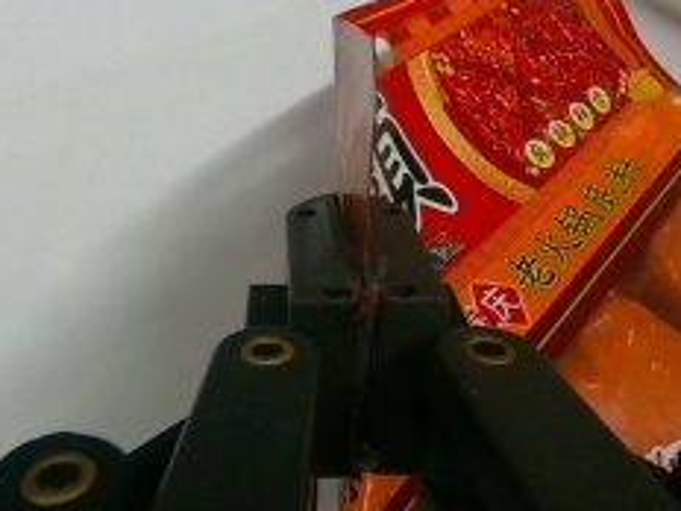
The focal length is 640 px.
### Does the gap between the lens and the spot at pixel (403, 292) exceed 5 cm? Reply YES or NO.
YES

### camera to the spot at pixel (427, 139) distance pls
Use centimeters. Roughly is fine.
The depth is 15 cm.

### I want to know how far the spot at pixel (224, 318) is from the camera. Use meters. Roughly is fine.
Its depth is about 0.17 m.

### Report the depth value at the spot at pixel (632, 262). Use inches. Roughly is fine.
Somewhere near 7 in.

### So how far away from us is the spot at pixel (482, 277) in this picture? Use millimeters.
Somewhere near 138 mm.

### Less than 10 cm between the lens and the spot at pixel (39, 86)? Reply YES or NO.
NO

